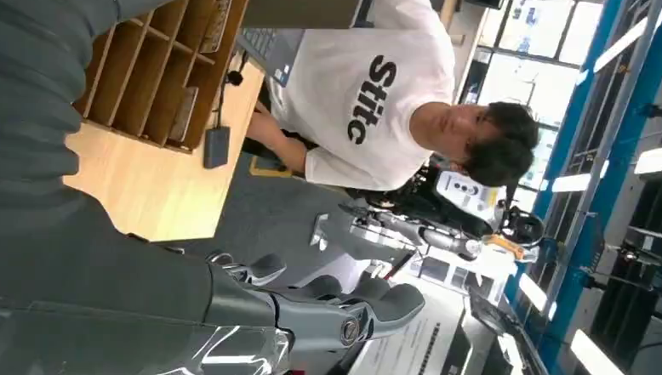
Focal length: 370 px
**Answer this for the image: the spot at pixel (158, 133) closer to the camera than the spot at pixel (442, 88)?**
yes

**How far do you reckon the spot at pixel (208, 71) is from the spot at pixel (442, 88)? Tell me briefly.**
Estimated: 28.2 in.

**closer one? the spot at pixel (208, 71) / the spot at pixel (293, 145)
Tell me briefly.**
The spot at pixel (208, 71) is in front.

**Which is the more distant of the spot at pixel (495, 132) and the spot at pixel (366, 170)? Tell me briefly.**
It would be the spot at pixel (366, 170).

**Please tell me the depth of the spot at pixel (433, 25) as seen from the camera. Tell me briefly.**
The spot at pixel (433, 25) sits about 36.8 in away.

